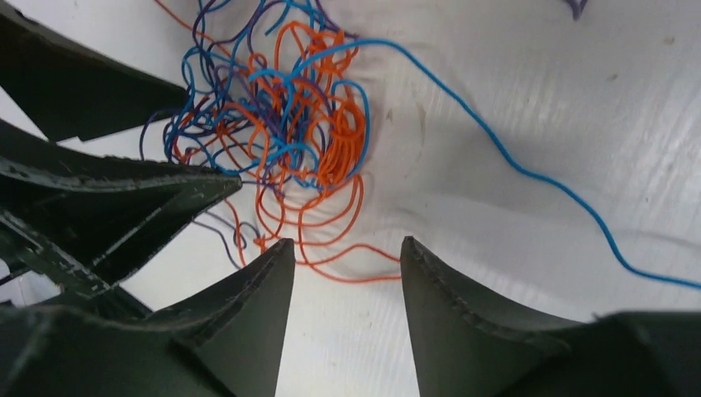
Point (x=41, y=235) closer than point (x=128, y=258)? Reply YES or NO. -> YES
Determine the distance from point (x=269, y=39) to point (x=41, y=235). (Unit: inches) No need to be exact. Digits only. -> 5
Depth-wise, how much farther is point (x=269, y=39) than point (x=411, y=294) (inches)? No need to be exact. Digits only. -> 3
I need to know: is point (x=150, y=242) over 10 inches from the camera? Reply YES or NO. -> NO
